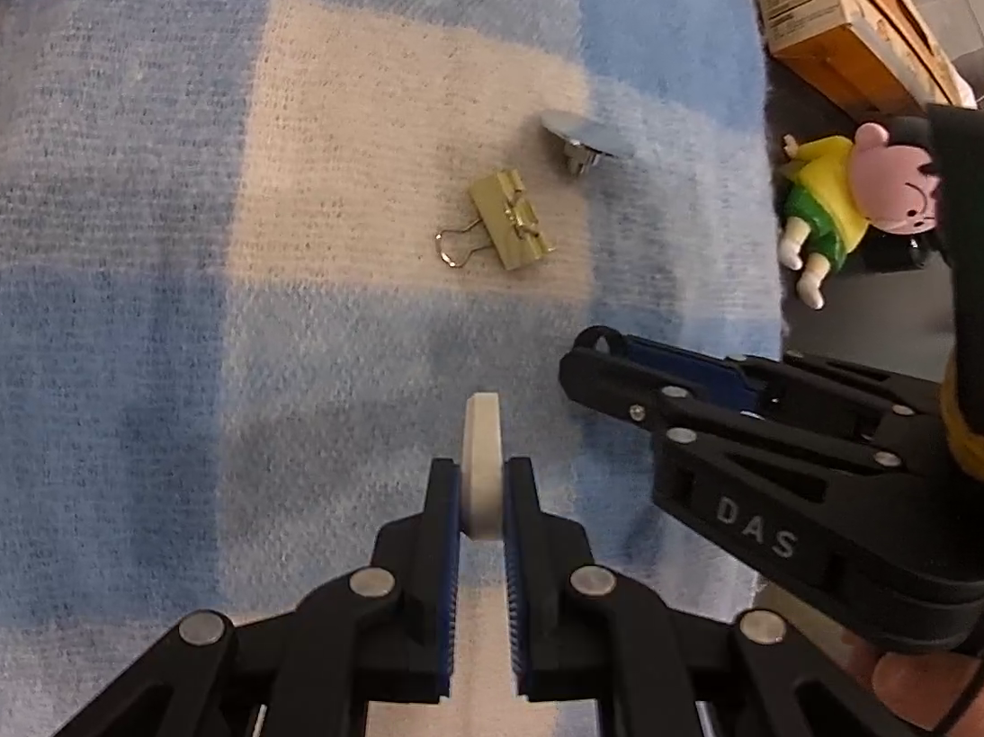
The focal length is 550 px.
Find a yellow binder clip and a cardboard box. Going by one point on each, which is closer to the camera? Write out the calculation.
Yellow binder clip: pixel (504, 209), depth ~ 18.1 cm
Cardboard box: pixel (838, 19), depth ~ 23.5 cm
Compare the depths: 18.1 < 23.5
Closer to the camera: yellow binder clip
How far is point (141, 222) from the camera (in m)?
0.134
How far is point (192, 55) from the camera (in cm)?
14.0
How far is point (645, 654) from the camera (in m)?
0.062
